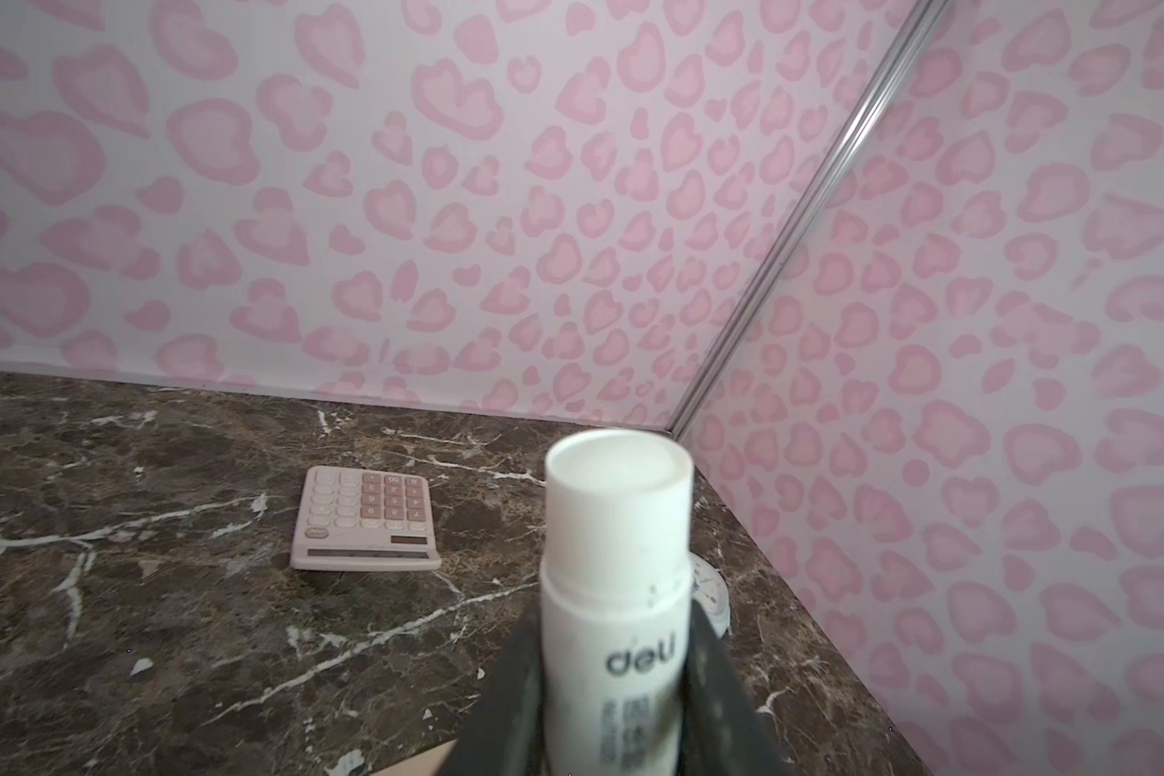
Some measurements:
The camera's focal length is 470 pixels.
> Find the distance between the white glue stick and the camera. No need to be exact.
3 inches.
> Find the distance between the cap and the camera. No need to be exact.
3 inches.
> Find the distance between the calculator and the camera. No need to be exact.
18 inches.
